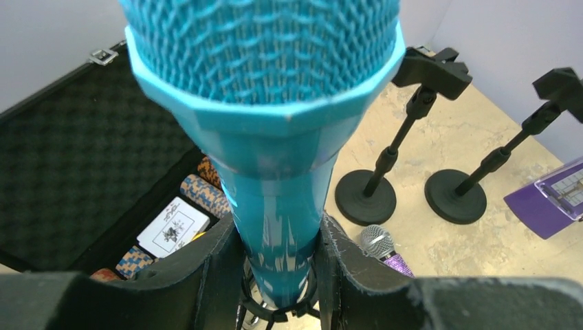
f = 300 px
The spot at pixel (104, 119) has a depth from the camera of 40.1 cm.
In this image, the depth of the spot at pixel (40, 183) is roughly 36.2 cm.
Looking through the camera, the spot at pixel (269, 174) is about 6.6 cm away.
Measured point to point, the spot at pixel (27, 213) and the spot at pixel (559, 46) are 91.4 cm apart.
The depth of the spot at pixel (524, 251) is 50.2 cm.
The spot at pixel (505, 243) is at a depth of 50.7 cm.
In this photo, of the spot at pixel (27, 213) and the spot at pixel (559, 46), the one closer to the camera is the spot at pixel (27, 213).
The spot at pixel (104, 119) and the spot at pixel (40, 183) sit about 10.7 cm from each other.
